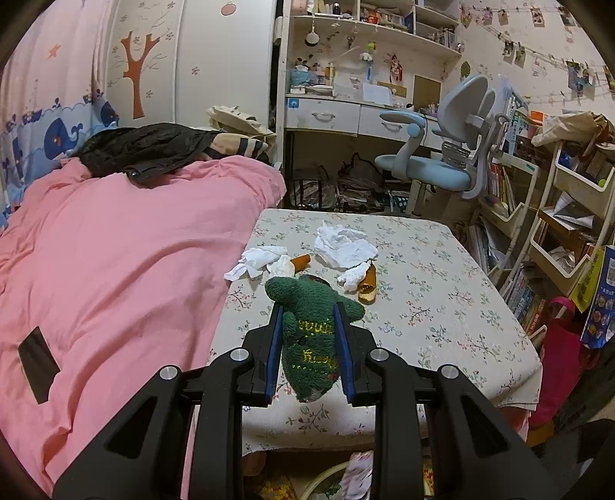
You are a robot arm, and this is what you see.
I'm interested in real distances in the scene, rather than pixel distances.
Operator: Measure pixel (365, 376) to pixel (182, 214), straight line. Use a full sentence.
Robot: A straight line from pixel (365, 376) to pixel (182, 214) would be 45.2 cm long.
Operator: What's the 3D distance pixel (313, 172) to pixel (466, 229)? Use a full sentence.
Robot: A straight line from pixel (313, 172) to pixel (466, 229) would be 118.7 cm long.
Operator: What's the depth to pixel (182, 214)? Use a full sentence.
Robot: Along the camera's viewing axis, pixel (182, 214) is 42.0 cm out.
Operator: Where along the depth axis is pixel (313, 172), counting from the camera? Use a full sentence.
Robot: Pixel (313, 172) has a depth from the camera of 176.3 cm.
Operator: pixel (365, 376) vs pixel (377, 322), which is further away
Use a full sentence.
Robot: Looking at pixel (365, 376) and pixel (377, 322), the one further back is pixel (377, 322).
